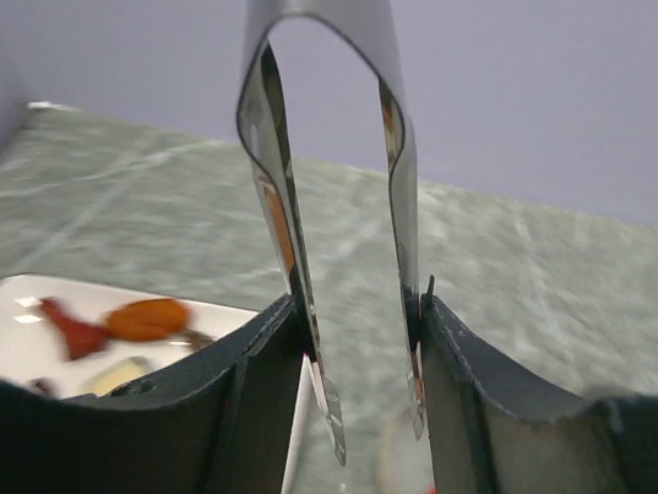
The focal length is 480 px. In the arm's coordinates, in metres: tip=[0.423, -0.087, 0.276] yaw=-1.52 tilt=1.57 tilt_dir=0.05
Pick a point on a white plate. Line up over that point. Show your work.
White plate: pixel (25, 343)
Going straight down, the gripper lands at: (298, 490)
Offset right in the picture ≈ -0.214 m
Offset up in the picture ≈ 0.084 m
Picture right, in the arm's axes = (cos(yaw), sin(yaw)) = (cos(-1.52), sin(-1.52)) = (0.051, -0.999)
Picture up, in the arm's axes = (-sin(yaw), cos(yaw)) = (0.999, 0.051)
Move = offset right × picture right + offset up × picture up = -0.214 × (0.051, -0.999) + 0.084 × (0.999, 0.051) = (0.073, 0.218) m
New position = tip + move = (0.423, -0.087) + (0.073, 0.218) = (0.496, 0.131) m
Distance to move = √(0.073² + 0.218²) = 0.230 m
Already lined up (within 0.02 m)? 0.230 ≥ 0.02, so no
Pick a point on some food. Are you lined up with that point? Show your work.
Food: pixel (142, 321)
Going straight down, the gripper lands at: (298, 490)
Offset right in the picture ≈ -0.134 m
Offset up in the picture ≈ 0.105 m
Picture right, in the arm's axes = (cos(yaw), sin(yaw)) = (cos(-1.52), sin(-1.52)) = (0.051, -0.999)
Picture up, in the arm's axes = (-sin(yaw), cos(yaw)) = (0.999, 0.051)
Move = offset right × picture right + offset up × picture up = -0.134 × (0.051, -0.999) + 0.105 × (0.999, 0.051) = (0.098, 0.139) m
New position = tip + move = (0.423, -0.087) + (0.098, 0.139) = (0.521, 0.052) m
Distance to move = √(0.098² + 0.139²) = 0.170 m
Lined up (within 0.02 m)? 0.170 ≥ 0.02, so no
